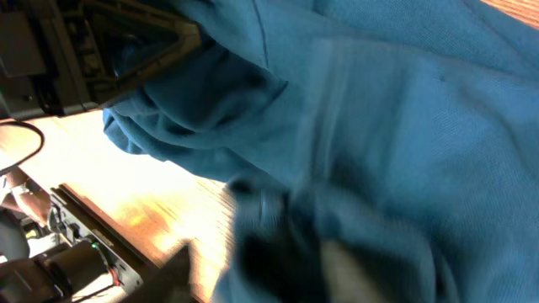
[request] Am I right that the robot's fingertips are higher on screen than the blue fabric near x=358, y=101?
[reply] No.
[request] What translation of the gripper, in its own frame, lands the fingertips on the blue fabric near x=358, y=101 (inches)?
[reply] Measured from the fingertips in the end effector's frame, the blue fabric near x=358, y=101 lies 2 inches to the right, 1 inch up and 4 inches forward.
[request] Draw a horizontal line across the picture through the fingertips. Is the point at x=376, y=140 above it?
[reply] Yes.
